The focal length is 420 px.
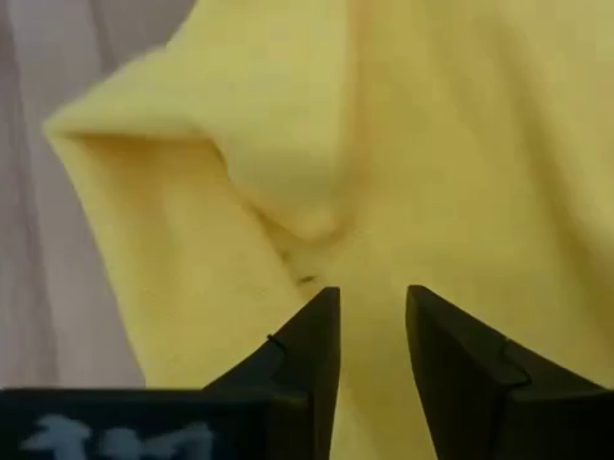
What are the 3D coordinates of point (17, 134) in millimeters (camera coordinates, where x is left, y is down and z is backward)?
(126, -42, -187)

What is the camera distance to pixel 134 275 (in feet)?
0.491

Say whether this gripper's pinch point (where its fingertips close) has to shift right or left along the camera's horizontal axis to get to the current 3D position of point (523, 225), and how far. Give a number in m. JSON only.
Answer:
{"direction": "right", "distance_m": 0.054}

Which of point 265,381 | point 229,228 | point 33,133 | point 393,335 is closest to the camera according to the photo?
point 265,381

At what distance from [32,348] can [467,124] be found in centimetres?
17.6

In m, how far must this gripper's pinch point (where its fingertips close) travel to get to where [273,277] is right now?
0.044

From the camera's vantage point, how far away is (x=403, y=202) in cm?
14.4

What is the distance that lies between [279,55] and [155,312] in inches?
4.18

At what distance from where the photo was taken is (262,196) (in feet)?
0.484

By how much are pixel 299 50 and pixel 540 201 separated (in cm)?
10.5

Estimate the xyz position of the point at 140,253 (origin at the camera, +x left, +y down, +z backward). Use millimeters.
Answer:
(59, 8, -152)

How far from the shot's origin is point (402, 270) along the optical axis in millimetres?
136

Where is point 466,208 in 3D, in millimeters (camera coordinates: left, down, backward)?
(-54, -7, -138)

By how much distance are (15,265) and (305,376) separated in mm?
154

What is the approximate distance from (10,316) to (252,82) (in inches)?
4.94

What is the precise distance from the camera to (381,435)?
0.121 meters

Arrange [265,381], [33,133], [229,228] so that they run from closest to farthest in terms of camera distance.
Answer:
[265,381], [229,228], [33,133]

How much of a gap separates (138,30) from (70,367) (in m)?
0.146

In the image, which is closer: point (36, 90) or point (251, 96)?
point (251, 96)

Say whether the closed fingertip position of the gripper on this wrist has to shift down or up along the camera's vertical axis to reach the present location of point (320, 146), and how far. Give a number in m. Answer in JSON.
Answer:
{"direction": "up", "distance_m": 0.048}

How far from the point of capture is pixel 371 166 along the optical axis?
14.9cm

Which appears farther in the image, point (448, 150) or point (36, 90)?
point (36, 90)

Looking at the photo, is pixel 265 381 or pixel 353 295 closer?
pixel 265 381

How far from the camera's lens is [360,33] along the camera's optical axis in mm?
166

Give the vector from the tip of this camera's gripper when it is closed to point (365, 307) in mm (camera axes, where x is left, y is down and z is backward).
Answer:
(-2, 6, -26)

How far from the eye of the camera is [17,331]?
0.516ft

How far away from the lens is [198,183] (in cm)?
15.9
